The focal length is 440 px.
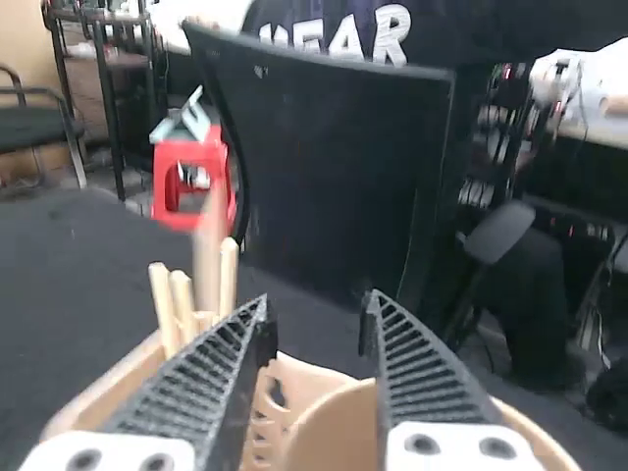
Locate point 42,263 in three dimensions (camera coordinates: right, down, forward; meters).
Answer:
(-0.281, 0.036, 0.474)

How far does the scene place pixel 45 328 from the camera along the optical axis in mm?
397

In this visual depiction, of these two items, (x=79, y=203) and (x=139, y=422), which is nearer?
(x=139, y=422)

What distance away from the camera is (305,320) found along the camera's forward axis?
40.8 centimetres

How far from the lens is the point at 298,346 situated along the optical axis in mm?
379

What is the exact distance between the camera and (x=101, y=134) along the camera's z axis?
7.505ft

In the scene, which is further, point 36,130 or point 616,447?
point 36,130

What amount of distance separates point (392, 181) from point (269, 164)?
0.194 metres

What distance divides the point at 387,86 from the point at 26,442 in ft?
1.510

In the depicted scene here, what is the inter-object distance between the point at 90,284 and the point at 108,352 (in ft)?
0.337

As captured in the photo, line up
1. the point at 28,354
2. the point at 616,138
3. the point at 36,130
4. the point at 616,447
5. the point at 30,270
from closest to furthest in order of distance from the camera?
the point at 616,447
the point at 28,354
the point at 30,270
the point at 616,138
the point at 36,130

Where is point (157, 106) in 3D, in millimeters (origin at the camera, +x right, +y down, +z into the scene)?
(-701, -572, 2077)

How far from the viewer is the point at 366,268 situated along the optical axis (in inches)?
25.31

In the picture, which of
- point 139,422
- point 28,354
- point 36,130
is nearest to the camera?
point 139,422

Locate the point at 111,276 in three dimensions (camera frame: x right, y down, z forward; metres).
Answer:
(-0.203, 0.048, 0.461)

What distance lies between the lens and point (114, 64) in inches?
72.73

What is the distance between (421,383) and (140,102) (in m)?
2.262

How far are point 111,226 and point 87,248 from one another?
48 millimetres

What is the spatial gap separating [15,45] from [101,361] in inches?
82.67

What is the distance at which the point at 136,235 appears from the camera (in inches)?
20.59

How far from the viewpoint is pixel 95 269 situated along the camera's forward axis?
46.9 centimetres

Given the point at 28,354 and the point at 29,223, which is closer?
the point at 28,354

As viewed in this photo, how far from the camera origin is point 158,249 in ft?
1.650
